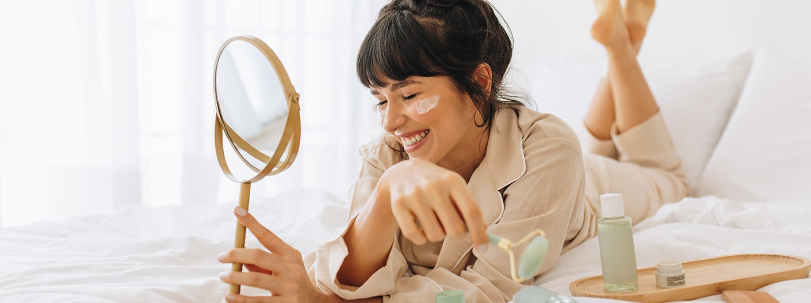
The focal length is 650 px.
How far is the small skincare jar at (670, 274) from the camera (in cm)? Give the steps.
Edge pixels: (655, 274), (685, 274)
True size: about 4.4 cm
Apparent size = 685 - 655 = 30 px
Distance = focal length * true size / apparent size = 650 * 4.4 / 30 = 95.3 cm
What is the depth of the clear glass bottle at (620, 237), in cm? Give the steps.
Edge pixels: (610, 193), (621, 292)
True size: about 14.1 cm
Apparent size = sqrt((621 - 610)^2 + (292 - 193)^2) = 100 px
Distance = focal length * true size / apparent size = 650 * 14.1 / 100 = 91.7 cm
